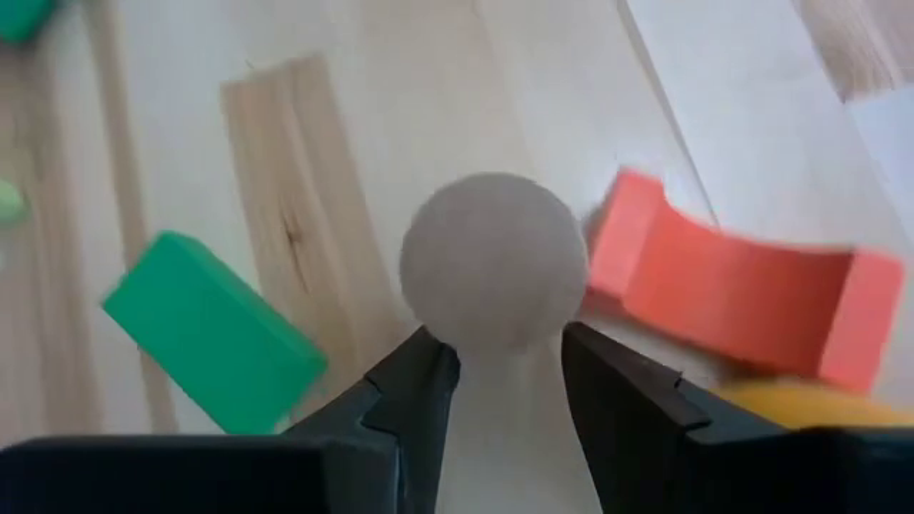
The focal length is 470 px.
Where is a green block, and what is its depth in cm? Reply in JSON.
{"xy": [207, 331], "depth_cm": 12.6}
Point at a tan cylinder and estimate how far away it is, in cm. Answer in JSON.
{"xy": [491, 264], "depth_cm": 7.4}
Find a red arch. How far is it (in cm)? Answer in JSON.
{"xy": [741, 291], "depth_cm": 11.0}
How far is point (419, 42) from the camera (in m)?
0.15
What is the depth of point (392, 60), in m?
0.15
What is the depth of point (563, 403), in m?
0.12
